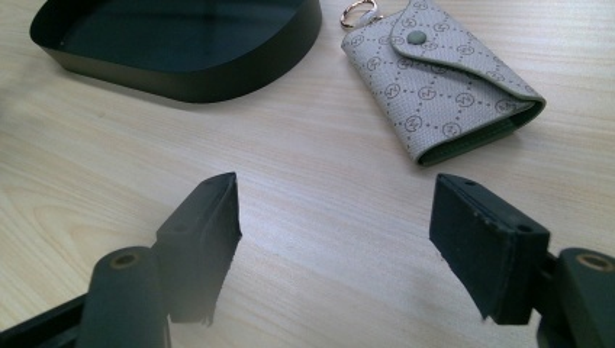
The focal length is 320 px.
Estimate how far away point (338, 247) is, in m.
0.15
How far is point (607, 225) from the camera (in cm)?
12.8
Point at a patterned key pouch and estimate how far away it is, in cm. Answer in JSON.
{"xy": [443, 80], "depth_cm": 15.7}
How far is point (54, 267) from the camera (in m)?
0.18
